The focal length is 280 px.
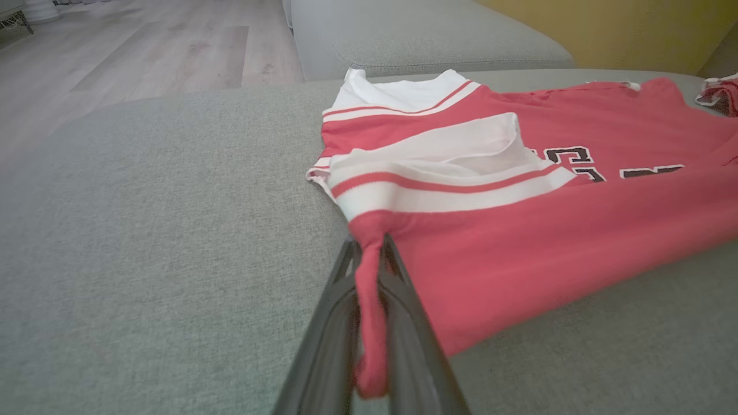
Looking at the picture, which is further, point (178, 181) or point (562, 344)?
point (178, 181)

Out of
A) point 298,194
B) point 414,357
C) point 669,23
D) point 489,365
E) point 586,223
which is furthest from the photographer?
point 669,23

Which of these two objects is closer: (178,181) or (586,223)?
(586,223)

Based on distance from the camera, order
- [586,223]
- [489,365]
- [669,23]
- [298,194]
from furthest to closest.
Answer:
[669,23] → [298,194] → [586,223] → [489,365]

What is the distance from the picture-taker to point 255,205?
0.18 metres

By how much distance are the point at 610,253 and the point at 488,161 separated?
0.08 metres

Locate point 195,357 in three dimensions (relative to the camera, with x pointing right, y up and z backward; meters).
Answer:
(-0.076, -0.061, -0.122)

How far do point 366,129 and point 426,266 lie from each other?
0.14 m

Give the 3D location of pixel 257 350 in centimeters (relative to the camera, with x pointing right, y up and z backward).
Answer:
(-5.0, -5.9, -12.5)

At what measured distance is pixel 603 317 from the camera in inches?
5.55

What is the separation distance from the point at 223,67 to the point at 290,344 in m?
1.58

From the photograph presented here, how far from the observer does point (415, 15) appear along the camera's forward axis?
618mm

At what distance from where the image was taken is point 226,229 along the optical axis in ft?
0.55

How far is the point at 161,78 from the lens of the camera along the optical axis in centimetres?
122.4

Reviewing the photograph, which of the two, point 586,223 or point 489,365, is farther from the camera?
point 586,223

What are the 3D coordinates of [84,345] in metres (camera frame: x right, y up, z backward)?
(-0.132, -0.059, -0.123)

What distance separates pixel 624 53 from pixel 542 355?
765 mm

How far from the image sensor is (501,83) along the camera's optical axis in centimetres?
35.1

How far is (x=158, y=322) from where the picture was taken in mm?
131

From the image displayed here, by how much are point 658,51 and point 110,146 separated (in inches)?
36.71

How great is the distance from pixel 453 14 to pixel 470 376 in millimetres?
769

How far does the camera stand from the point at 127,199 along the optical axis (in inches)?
7.34

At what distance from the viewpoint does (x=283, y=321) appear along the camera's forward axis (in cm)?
13.3
